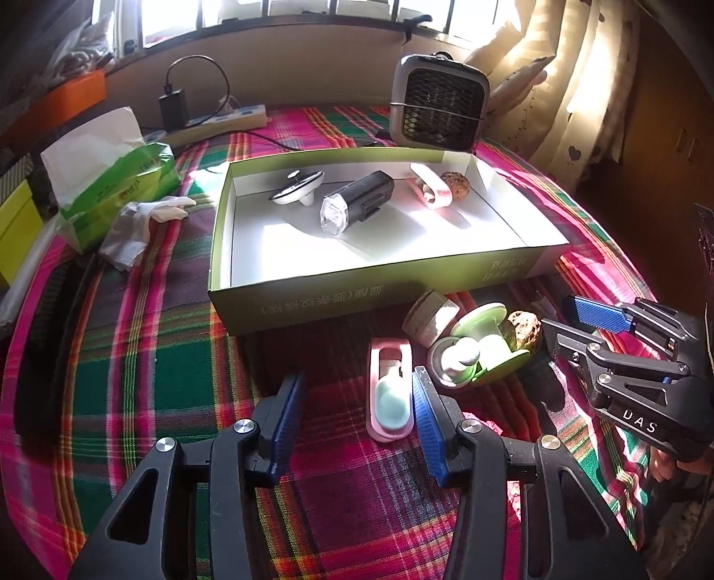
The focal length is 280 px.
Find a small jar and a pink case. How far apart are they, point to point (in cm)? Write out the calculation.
Small jar: pixel (431, 317), depth ~ 12.7 cm
Pink case: pixel (391, 397), depth ~ 11.4 cm
Difference across the image ~ 4.0 cm
Depth difference = 12.7 - 11.4 = 1.3 cm
Distance = sqrt(difference across the image**2 + depth difference**2) = sqrt(4.0**2 + 1.3**2) = 4.2 cm
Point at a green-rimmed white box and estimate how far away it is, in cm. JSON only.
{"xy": [357, 285], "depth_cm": 12.9}
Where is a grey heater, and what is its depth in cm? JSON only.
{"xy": [437, 107], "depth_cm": 25.3}
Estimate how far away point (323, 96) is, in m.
0.469
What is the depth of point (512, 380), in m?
0.134
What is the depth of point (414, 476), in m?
0.103
